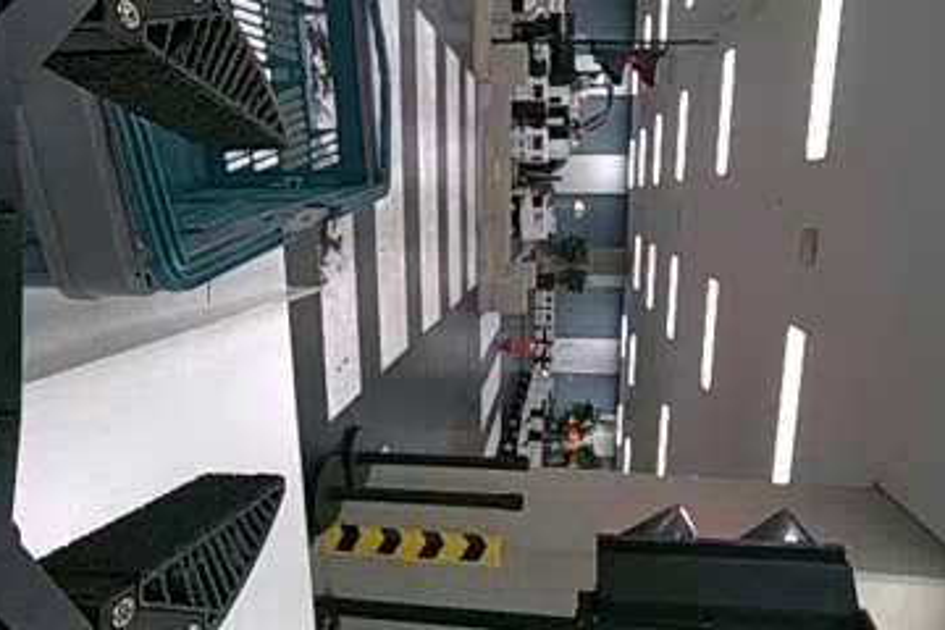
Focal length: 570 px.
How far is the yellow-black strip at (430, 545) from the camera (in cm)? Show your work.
Physical size ≈ 78.2 cm
Edge pixels: (323, 541), (499, 549)
Size in pixels = √((499 - 323)² + (549 - 541)²) = 176 px
Depth = focal length × physical size / size in pixels = 570 × 78.2 / 176 = 253.3 cm
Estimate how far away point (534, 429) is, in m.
9.936
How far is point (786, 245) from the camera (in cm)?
426.7
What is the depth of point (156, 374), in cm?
43.7
